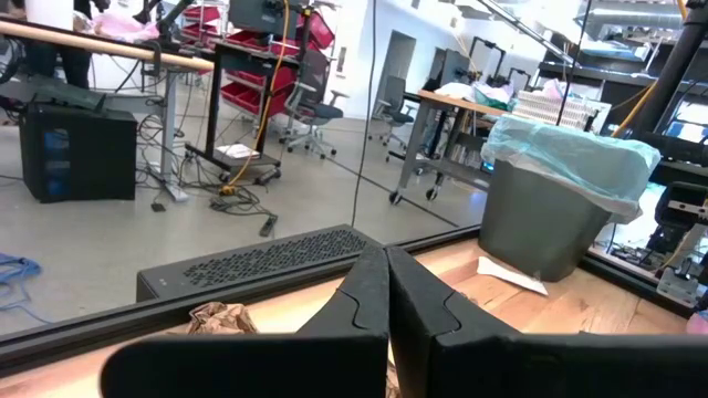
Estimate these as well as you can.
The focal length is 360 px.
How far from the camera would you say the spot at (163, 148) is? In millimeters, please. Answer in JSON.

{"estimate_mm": 2273}

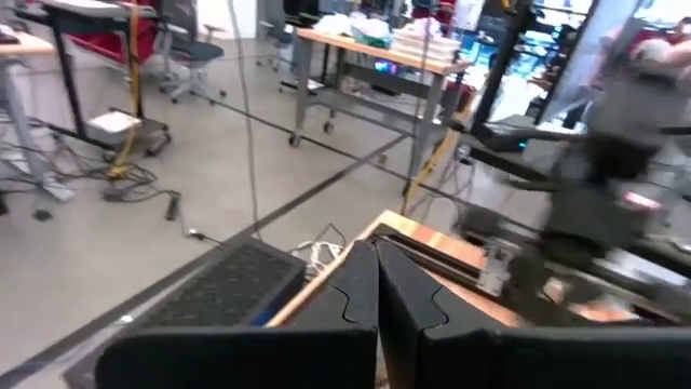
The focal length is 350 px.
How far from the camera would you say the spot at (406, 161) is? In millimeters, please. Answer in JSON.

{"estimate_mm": 3413}

